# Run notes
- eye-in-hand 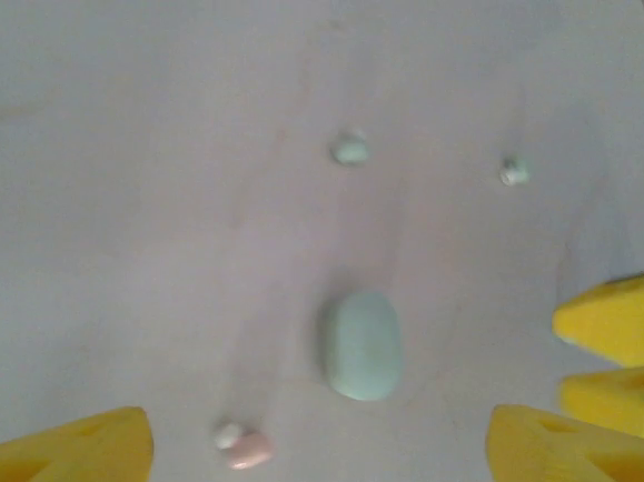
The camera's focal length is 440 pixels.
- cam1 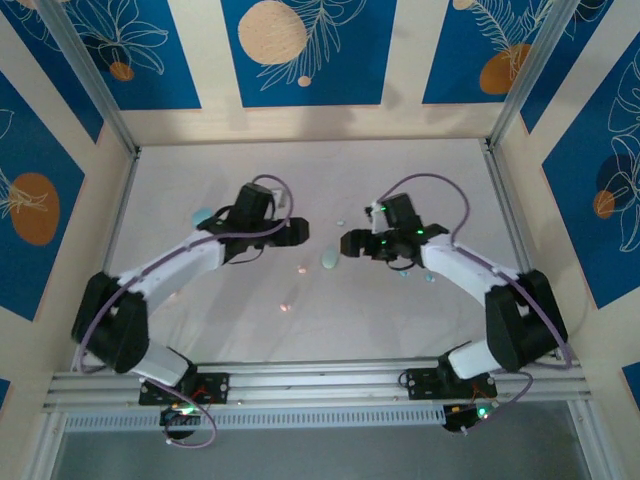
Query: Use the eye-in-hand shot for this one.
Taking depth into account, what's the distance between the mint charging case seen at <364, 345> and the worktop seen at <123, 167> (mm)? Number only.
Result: 159
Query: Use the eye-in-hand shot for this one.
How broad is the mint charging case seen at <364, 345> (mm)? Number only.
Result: 48
